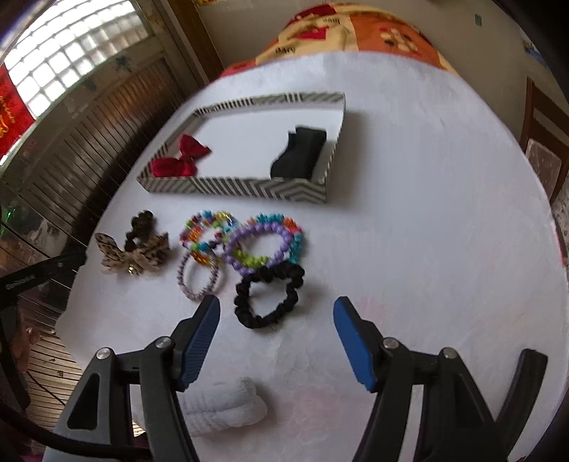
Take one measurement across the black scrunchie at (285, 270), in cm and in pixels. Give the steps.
True size ≈ 5.3 cm
Edge pixels: (263, 265), (276, 323)
Size in pixels = √((276 - 263)² + (323 - 265)²) = 59 px
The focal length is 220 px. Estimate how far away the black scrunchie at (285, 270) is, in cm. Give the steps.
Distance = focal length · true size / size in pixels = 220 · 5.3 / 59 = 19.8 cm
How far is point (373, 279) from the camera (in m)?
0.19
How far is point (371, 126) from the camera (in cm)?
28.7
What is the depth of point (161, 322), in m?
0.22
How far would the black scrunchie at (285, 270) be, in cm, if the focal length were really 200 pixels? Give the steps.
Distance = focal length · true size / size in pixels = 200 · 5.3 / 59 = 18.0 cm
